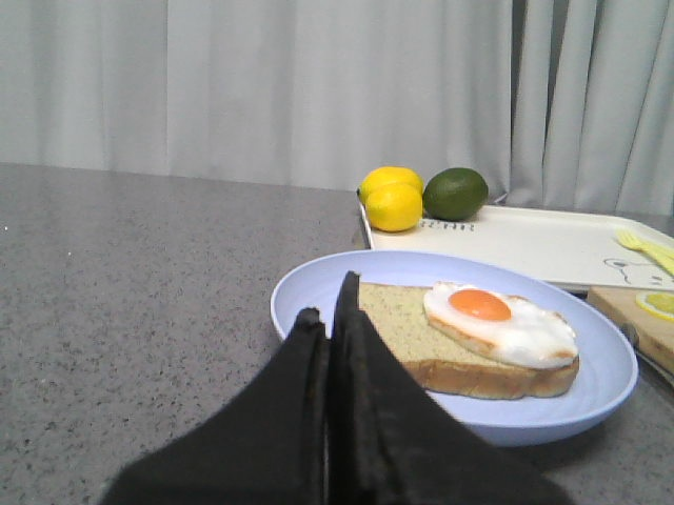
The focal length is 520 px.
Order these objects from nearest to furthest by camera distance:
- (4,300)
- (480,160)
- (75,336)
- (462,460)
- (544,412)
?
(462,460) < (544,412) < (75,336) < (4,300) < (480,160)

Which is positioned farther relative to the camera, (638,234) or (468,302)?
(638,234)

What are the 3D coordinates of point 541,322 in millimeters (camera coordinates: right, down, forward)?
(129, 59, 330)

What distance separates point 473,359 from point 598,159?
617mm

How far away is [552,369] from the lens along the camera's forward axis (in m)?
0.293

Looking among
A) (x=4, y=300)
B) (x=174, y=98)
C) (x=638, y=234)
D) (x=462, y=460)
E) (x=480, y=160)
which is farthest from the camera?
(x=480, y=160)

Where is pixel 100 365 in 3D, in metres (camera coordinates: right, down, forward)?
(-0.137, 0.079, 0.301)

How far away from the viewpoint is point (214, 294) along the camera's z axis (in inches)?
15.90

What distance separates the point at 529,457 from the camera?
26.2 centimetres

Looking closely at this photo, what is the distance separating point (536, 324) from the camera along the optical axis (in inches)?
12.76

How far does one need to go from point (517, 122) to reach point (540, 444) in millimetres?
585

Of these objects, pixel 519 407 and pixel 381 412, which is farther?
pixel 519 407

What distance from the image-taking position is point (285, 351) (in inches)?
3.93

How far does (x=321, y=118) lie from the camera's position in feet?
2.495

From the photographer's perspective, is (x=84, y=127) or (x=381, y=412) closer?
(x=381, y=412)

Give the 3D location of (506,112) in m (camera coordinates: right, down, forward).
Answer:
(0.242, -0.169, 0.747)

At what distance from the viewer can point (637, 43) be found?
2.424 ft

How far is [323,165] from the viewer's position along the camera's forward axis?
2.570 feet

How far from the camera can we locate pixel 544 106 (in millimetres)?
764

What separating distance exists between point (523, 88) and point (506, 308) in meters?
0.511

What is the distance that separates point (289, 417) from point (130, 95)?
0.757 metres

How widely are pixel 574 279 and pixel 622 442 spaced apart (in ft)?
0.802

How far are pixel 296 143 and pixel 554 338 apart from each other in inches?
21.12
